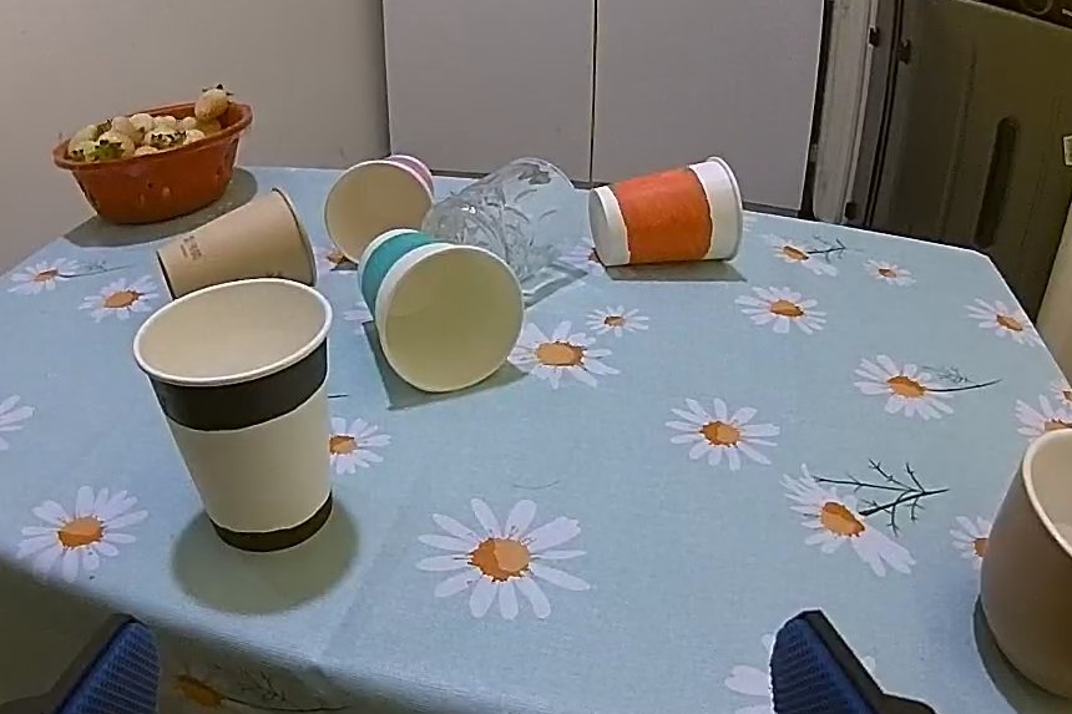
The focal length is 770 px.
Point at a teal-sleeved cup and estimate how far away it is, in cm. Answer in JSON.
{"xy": [441, 309], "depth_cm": 36.8}
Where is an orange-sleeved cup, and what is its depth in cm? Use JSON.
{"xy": [666, 212], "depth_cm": 47.0}
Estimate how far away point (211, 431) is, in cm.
25.8
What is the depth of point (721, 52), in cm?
144.8
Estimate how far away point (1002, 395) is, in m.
0.372
